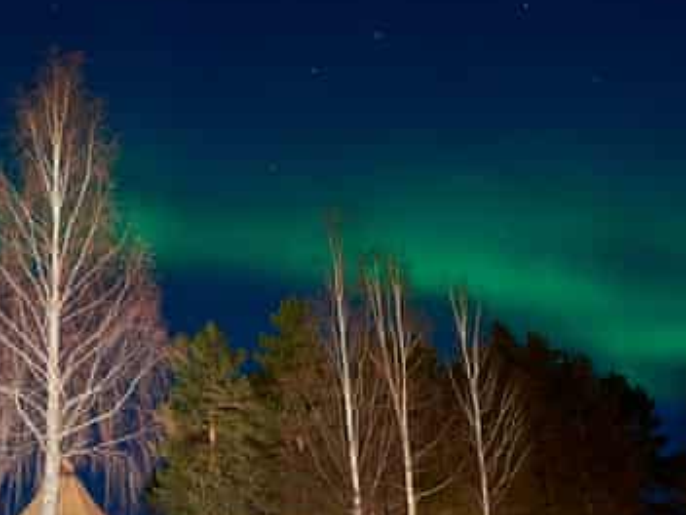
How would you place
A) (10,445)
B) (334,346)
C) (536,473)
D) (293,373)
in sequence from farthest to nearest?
1. (536,473)
2. (293,373)
3. (334,346)
4. (10,445)

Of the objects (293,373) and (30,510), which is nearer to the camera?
(30,510)

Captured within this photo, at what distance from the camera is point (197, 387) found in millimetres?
45736

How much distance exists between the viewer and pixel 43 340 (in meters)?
19.1

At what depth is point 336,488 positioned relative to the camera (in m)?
35.6

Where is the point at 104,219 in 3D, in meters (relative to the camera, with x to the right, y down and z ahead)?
(-5.16, -0.81, 20.19)

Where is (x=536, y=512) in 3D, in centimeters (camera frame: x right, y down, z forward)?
(1023, 1371, 5177)

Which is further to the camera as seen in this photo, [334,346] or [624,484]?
[624,484]

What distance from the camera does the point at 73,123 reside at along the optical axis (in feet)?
67.6

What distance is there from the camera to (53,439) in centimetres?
1815

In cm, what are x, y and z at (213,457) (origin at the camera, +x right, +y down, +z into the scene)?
(-620, 960, 4451)

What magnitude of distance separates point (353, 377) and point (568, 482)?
2651 cm

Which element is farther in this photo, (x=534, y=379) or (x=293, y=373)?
(x=534, y=379)

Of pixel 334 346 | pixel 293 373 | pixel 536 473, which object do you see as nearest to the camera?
pixel 334 346

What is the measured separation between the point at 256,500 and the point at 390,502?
665cm

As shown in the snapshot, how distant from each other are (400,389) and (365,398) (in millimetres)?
1246

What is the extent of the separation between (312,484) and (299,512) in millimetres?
2349

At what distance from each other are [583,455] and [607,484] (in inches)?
97.7

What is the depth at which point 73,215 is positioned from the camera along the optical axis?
19932 millimetres

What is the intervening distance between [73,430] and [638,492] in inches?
1833

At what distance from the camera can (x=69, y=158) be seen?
20.3 meters

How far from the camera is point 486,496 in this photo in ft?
101

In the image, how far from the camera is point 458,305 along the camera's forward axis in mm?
34767
